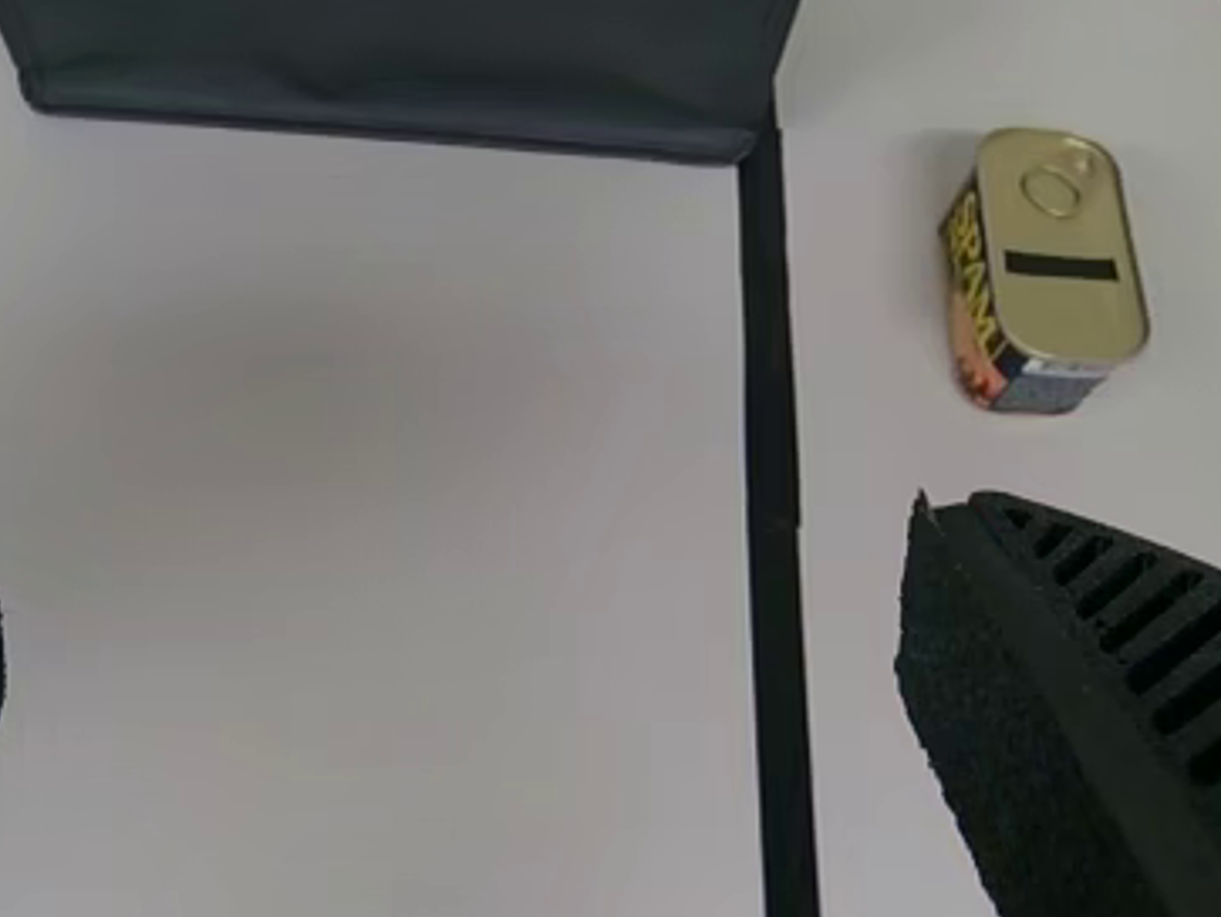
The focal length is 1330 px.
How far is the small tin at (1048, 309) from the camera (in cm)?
50.4
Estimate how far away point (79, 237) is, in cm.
50.2
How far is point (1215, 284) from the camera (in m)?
0.531
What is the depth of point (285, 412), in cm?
47.7
